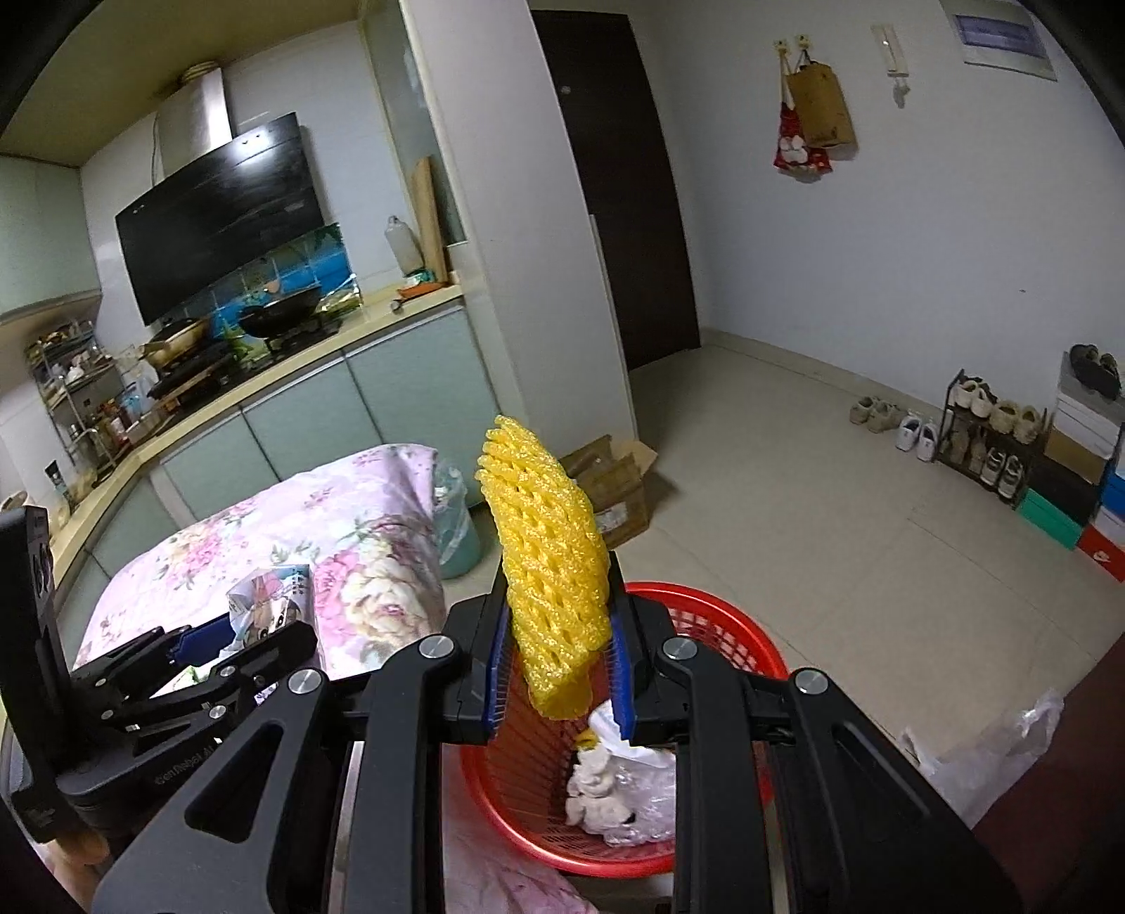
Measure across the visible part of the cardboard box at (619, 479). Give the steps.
Actual size ≈ 29.6 cm
Edges: (597, 438), (646, 526)
Size in the image = √((646 - 597)² + (526 - 438)²) = 101 px
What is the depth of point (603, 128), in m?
1.618
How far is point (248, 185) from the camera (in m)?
1.015
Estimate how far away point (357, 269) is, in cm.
145.6
